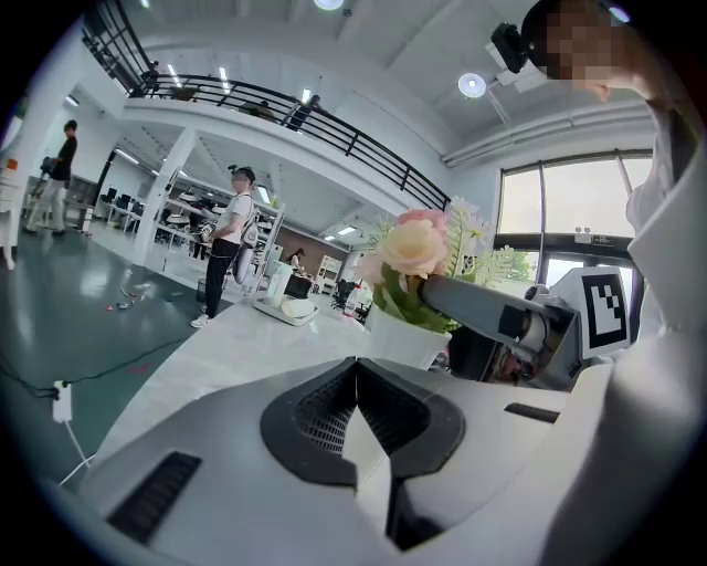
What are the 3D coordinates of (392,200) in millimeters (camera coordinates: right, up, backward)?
(709, 1474, -2971)

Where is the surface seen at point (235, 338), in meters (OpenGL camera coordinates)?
(-0.316, -0.161, -0.373)

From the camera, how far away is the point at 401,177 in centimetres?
321.3

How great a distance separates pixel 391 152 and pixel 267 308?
12.589 ft

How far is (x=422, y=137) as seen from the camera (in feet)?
10.86

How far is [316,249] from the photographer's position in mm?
7144

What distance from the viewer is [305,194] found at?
3.94 metres

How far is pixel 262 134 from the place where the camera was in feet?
6.45

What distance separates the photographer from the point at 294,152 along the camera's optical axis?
2217 millimetres

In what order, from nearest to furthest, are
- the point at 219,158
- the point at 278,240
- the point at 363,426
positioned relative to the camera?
1. the point at 363,426
2. the point at 219,158
3. the point at 278,240

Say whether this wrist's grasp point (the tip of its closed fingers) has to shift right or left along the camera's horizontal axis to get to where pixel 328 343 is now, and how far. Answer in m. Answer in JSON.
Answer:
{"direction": "left", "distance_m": 0.107}

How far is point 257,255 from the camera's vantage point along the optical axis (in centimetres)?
243.8

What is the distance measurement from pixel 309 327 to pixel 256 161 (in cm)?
401.4

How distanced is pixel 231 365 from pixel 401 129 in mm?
4924

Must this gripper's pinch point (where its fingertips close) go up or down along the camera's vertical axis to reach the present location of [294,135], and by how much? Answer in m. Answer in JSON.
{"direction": "up", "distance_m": 2.328}

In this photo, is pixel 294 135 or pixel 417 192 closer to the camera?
pixel 294 135

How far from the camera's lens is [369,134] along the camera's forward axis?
290.8cm

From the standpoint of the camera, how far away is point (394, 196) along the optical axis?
9.527ft

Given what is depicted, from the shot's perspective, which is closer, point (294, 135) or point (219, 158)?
point (294, 135)

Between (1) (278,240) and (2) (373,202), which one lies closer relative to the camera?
(2) (373,202)

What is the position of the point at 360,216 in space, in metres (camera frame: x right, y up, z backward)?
(0.142, 1.673, -4.344)

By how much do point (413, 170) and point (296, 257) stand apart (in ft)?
13.03

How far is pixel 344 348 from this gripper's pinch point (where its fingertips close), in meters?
0.53

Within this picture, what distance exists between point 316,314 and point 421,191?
12.591 ft

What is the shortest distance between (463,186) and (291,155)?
391.7 cm

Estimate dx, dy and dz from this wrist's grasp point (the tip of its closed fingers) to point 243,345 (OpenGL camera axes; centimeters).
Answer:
(-29.3, -11.9, -25.3)

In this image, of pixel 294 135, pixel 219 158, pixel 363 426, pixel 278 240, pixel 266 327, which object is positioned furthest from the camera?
pixel 278 240
